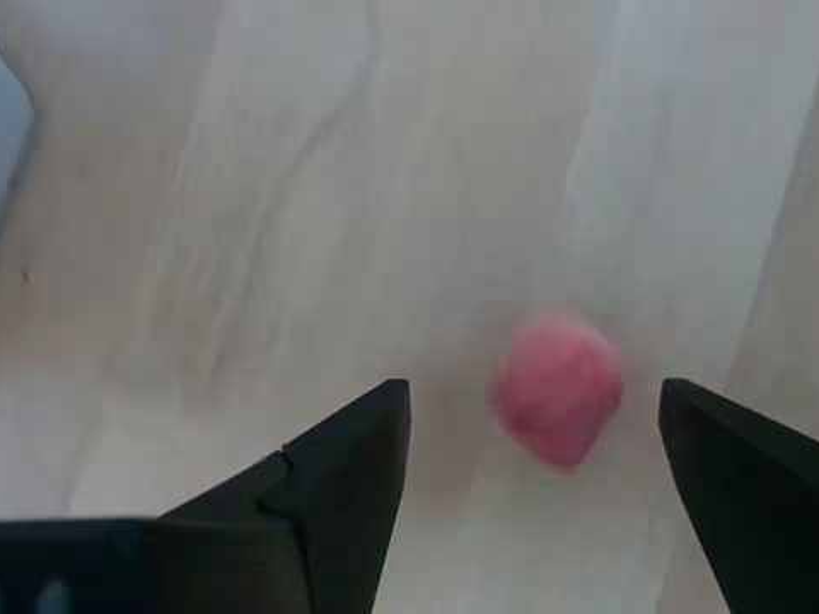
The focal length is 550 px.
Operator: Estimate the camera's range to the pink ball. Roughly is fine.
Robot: Its depth is about 11 centimeters.
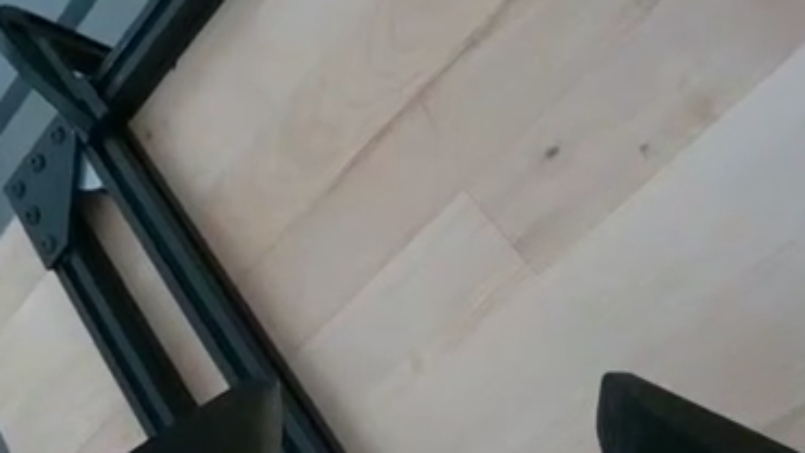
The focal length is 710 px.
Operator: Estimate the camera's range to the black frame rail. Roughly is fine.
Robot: Its depth is about 36 centimeters.
